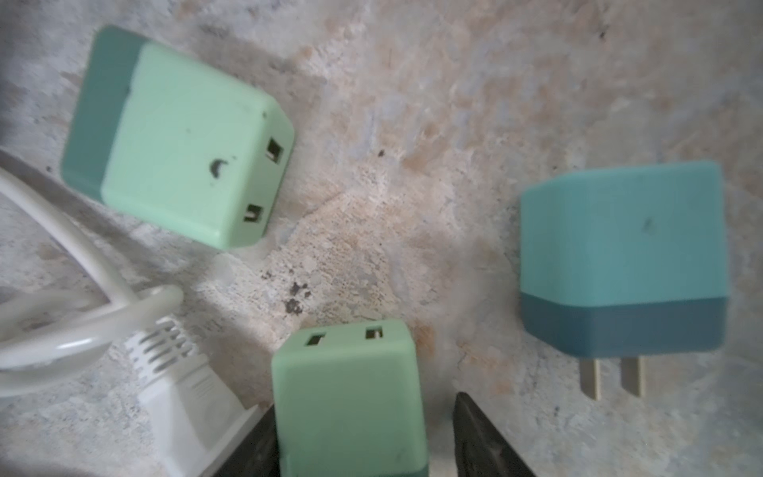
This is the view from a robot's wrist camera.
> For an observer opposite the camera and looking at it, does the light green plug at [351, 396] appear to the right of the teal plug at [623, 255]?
Yes.
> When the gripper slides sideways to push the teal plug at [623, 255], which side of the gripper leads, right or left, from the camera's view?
Right.
